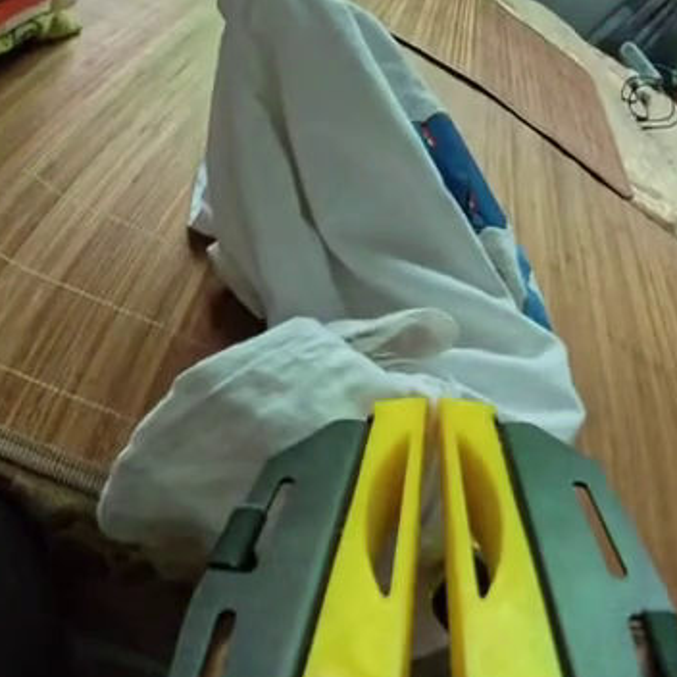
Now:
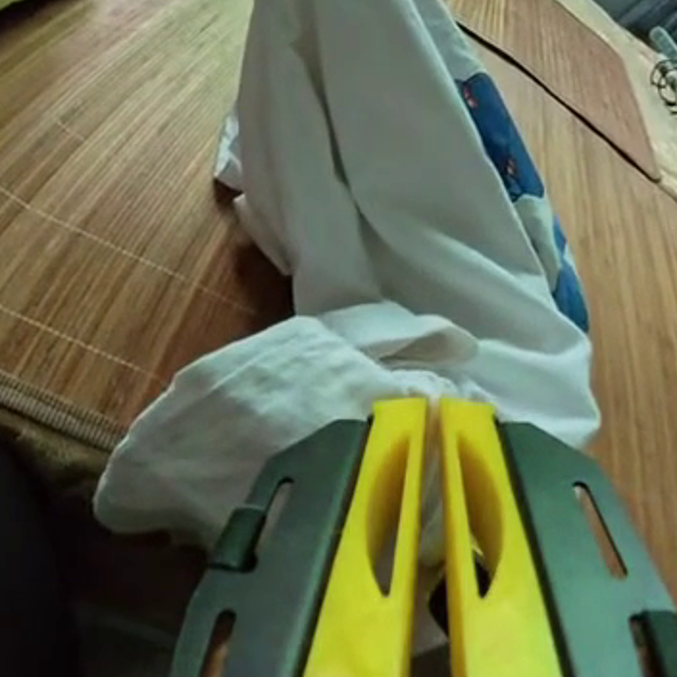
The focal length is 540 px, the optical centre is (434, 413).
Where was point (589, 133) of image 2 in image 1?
[559, 155]
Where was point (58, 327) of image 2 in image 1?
[45, 379]
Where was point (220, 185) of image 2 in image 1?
[194, 233]
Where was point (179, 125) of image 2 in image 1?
[154, 174]
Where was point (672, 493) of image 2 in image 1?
[649, 508]
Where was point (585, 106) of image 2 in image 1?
[555, 128]
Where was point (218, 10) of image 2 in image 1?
[188, 56]
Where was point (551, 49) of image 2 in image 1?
[519, 72]
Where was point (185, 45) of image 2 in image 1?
[157, 93]
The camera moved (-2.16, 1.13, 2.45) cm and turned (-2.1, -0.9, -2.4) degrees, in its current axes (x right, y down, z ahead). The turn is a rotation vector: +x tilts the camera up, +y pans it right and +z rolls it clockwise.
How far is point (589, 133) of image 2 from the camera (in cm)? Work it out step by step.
Same point in image 1: (559, 155)
Lens distortion: too large to triangulate
Depth by eye ≈ 123.7 cm
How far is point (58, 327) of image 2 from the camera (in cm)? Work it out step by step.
Same point in image 1: (45, 379)
Lens distortion: too large to triangulate
Depth by eye ≈ 38.6 cm
